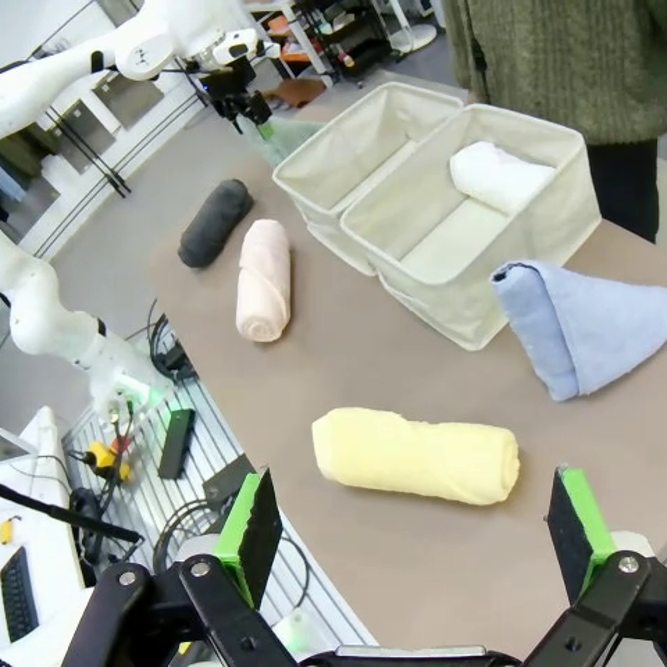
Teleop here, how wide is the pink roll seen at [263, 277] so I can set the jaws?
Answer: I'd say 0.088 m.
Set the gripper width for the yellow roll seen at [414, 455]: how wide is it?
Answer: I'd say 0.081 m.
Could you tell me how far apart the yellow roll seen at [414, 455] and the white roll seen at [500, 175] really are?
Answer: ~0.406 m
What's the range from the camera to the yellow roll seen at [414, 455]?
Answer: Roughly 0.518 m.
